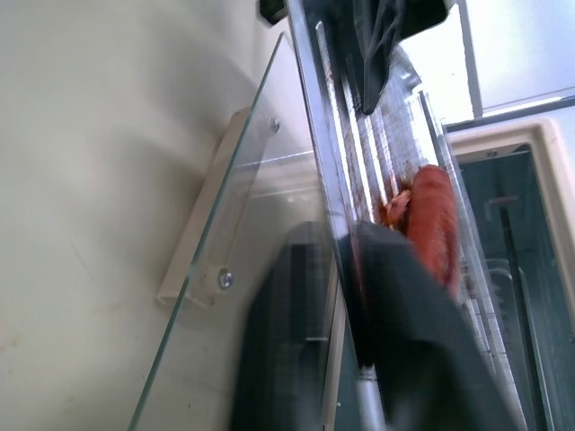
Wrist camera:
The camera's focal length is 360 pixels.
- Depth to pixel (110,166), please.
[a] 0.35 metres
[b] 0.76 metres
[c] 0.08 metres
[d] 0.16 metres
- d
- checking depth order, pixel (340,223) or pixel (118,306) nearer the camera?
[a] pixel (340,223)
[b] pixel (118,306)
- a
- At what distance from the camera does pixel (335,172) appear?
[a] 0.09 metres
[b] 0.16 metres
[c] 0.05 metres
- a
- distance camera pixel (205,52)
[a] 0.36 metres
[b] 0.52 metres
[c] 0.17 metres
[d] 0.25 metres
- d
- As seen in the photo, which lies farther from the camera: pixel (160,77) or pixel (99,289)?
[a] pixel (99,289)
[b] pixel (160,77)
- b
- how far is pixel (160,77) from pixel (118,306) in real life
[a] 0.13 metres
[b] 0.03 metres
[c] 0.06 metres
- a
